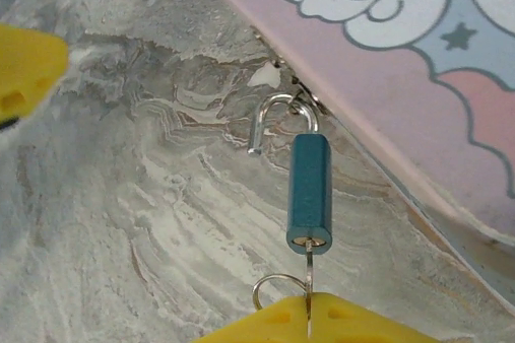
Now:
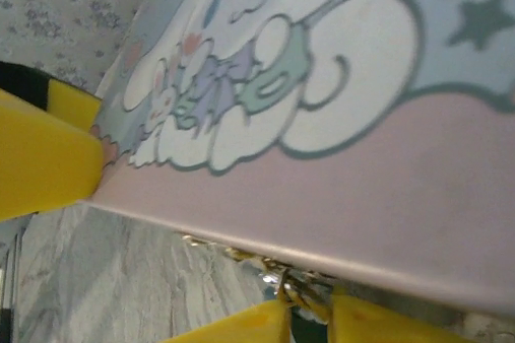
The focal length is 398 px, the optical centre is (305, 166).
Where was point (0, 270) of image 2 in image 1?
out of view
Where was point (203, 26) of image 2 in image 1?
out of view
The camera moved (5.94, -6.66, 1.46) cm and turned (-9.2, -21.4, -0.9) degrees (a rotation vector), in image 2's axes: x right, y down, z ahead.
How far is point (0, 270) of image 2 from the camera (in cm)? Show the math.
In image 1: out of view, so can't triangulate
Depth: about 61.9 cm
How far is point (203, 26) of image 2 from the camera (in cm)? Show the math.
In image 1: out of view, so can't triangulate
Depth: about 8.5 cm
